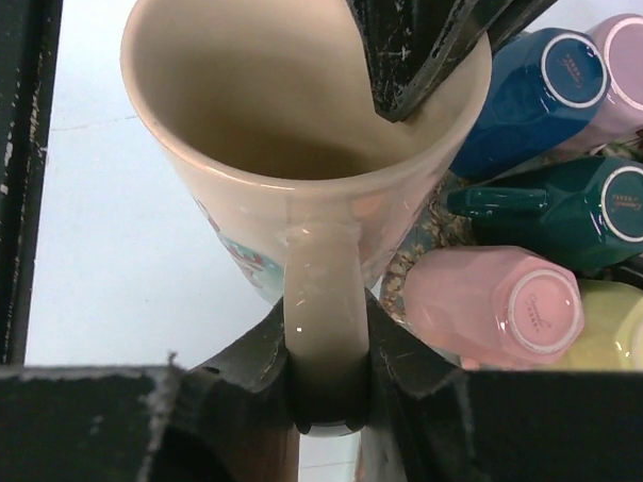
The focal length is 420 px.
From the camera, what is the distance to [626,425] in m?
0.031

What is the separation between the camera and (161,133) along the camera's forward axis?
0.093m

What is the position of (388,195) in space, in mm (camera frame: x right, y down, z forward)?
(15, -10, 95)

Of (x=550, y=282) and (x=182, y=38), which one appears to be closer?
(x=182, y=38)

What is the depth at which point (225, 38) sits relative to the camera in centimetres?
13.4

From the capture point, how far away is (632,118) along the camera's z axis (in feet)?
0.953

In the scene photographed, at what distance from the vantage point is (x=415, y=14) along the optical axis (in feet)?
0.352

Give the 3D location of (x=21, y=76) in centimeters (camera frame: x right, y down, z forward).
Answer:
(-20.6, -11.3, 29.2)

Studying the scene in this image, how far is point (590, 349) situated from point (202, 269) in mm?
266

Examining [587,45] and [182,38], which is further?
[587,45]

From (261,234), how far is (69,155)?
24.9 cm

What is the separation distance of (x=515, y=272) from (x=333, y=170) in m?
0.122

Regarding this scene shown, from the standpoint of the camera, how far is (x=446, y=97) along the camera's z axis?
12.4cm

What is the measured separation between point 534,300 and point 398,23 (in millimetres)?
181

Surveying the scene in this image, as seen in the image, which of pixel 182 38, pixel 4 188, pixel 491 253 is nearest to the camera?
pixel 182 38

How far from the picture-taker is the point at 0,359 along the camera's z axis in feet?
0.906

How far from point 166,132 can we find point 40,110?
26.6cm

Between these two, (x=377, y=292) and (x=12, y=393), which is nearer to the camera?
(x=12, y=393)

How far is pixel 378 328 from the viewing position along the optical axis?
10.3cm

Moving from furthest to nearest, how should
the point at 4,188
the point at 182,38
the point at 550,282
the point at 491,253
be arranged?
the point at 4,188
the point at 491,253
the point at 550,282
the point at 182,38

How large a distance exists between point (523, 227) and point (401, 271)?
0.096 meters

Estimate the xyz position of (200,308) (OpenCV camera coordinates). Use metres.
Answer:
(-0.088, 0.049, 0.304)

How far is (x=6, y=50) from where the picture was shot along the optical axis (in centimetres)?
28.8
